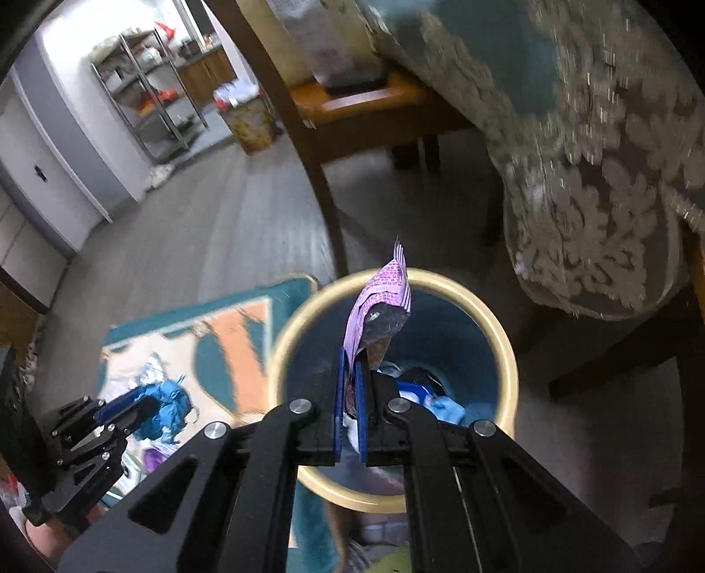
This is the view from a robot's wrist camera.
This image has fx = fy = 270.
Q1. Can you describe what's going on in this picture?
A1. A black gripper holds a crumpled purple wrapper above a round bin, with a wooden chair, a lace-covered table and a metal shelf in the room around it.

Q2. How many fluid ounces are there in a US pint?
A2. There are 16 US fluid ounces in a US pint.

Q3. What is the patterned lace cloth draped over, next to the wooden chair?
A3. A table

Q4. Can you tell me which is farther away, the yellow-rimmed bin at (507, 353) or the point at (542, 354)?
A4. The point at (542, 354)

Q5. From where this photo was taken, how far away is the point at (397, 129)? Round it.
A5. 0.32 m

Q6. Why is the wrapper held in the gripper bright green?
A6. The wrapper in the gripper is actually purple, not green.

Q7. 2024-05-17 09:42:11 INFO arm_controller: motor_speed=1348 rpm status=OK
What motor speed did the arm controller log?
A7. The arm controller logged a motor speed of 1348 rpm.

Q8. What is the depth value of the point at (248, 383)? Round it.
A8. 0.31 m

